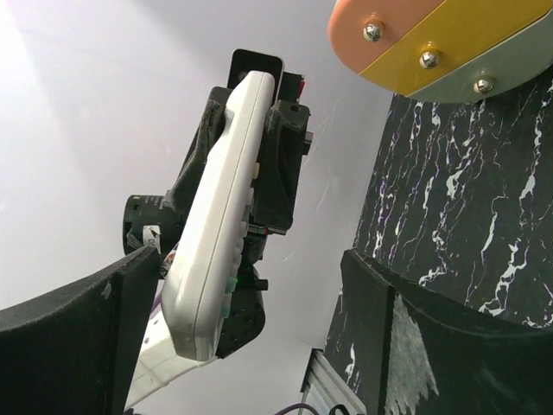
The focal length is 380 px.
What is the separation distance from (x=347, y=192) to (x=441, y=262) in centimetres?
31.2

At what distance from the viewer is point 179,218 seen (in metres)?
0.305

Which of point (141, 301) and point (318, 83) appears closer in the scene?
point (141, 301)

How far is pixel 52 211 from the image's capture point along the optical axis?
0.669m

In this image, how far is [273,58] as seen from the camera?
29.4cm

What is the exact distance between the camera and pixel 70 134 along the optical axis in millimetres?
673

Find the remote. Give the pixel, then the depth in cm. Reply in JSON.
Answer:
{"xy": [217, 216], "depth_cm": 13.0}

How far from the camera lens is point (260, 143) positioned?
0.157m

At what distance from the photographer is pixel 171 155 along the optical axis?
714 millimetres

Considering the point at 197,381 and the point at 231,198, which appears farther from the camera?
the point at 197,381

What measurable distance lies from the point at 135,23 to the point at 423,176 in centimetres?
58.7

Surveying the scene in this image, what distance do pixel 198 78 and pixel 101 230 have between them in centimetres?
34.2

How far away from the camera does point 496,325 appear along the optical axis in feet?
0.232

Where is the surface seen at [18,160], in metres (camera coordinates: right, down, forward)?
(-0.461, -0.084, 0.655)

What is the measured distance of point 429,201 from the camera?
22.67 inches

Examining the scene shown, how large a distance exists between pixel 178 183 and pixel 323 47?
2.205ft

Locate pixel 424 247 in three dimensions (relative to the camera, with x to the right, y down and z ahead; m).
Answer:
(0.218, 0.059, 0.556)
